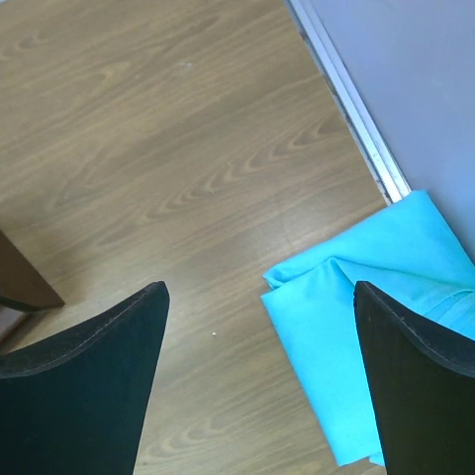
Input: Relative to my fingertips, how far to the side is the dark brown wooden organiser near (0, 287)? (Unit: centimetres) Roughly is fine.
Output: Just about 22 cm to the left.
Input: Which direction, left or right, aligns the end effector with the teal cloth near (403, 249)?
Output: My answer: right.
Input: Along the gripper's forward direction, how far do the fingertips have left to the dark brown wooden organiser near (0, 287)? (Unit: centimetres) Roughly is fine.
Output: About 10 cm, forward only.
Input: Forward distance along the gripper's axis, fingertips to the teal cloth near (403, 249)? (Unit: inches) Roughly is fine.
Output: 6 in forward.
